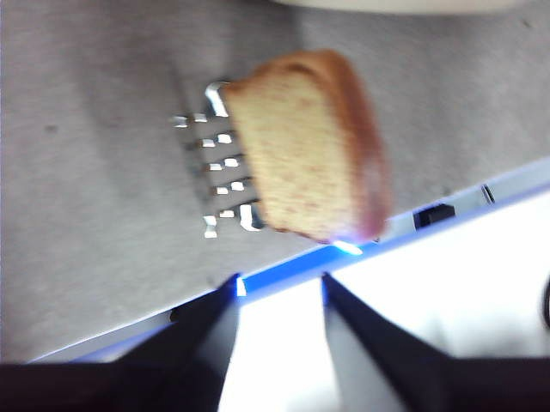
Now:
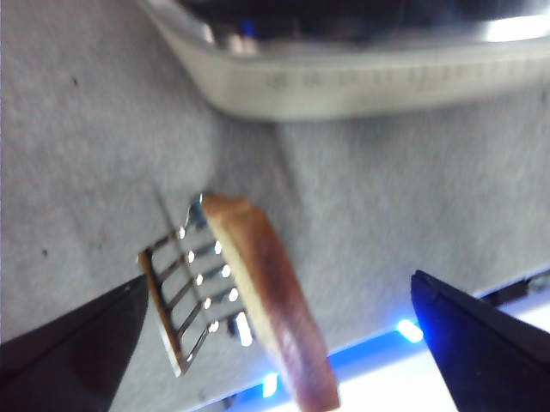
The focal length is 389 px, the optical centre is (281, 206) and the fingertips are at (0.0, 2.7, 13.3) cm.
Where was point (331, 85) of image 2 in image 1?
out of view
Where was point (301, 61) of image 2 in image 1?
out of view
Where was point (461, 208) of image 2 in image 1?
[453, 114]
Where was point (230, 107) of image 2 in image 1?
out of view
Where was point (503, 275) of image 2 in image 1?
[479, 177]
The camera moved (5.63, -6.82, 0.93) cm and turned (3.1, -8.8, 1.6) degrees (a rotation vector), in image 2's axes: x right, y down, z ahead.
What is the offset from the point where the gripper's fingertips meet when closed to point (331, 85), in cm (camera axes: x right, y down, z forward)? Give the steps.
In image 1: out of view, so can't triangulate
Depth by eye: about 15.5 cm
Right of the camera = (x - centre x) * depth / focal length = (331 - 281) * 15.5 / 389 = 2.0 cm
Down from the camera = (y - centre y) * depth / focal length = (85 - 206) * 15.5 / 389 = -4.8 cm
From the fingertips = (right, down, depth) - fingertips = (2.0, -4.8, 15.5) - (0.0, 2.7, 13.3) = (2.0, -7.5, 2.2) cm
Would the fingertips close on that exact spot? no
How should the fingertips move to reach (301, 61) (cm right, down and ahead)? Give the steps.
In image 1: out of view, so can't triangulate
Depth by eye: about 11.5 cm
Right of the camera = (x - centre x) * depth / focal length = (301 - 281) * 11.5 / 389 = 0.6 cm
Down from the camera = (y - centre y) * depth / focal length = (61 - 206) * 11.5 / 389 = -4.3 cm
From the fingertips = (right, down, depth) - fingertips = (0.6, -4.3, 11.5) - (0.0, 2.7, 13.3) = (0.6, -7.0, -1.8) cm
Would the fingertips close on that exact spot? no
